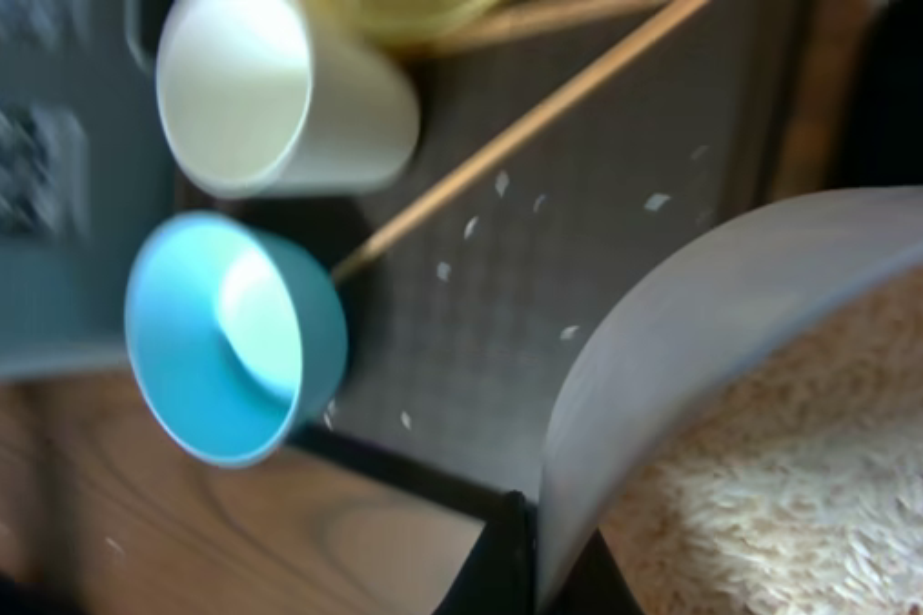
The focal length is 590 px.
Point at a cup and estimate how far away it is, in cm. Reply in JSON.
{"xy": [286, 102], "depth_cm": 24.6}
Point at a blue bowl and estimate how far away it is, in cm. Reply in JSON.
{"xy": [237, 337], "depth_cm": 33.6}
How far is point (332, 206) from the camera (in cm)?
30.3
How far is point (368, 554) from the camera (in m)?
0.323
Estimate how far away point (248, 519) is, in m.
0.358
